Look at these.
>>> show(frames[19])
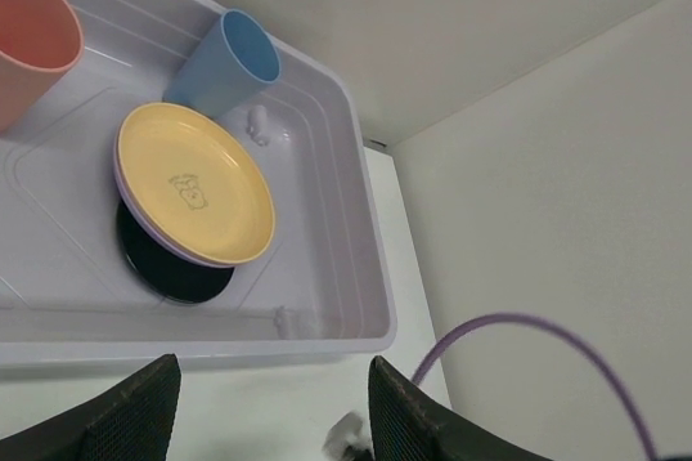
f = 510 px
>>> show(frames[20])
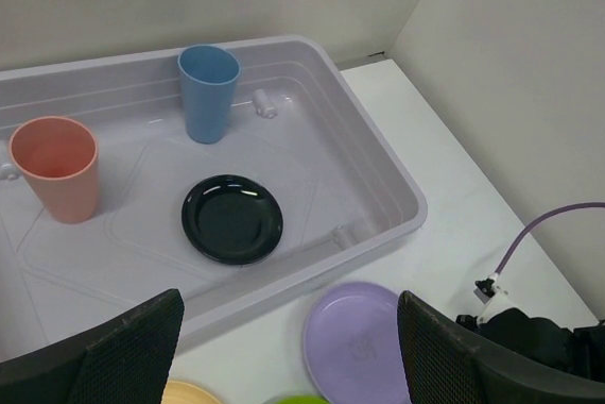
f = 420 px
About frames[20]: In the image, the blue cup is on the left.
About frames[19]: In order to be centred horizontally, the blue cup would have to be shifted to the right.
